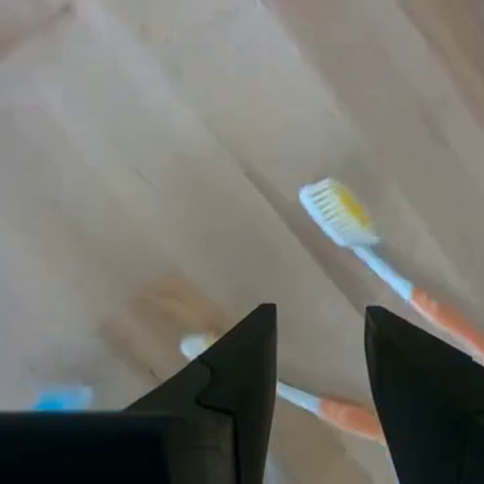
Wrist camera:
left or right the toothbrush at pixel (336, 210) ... right
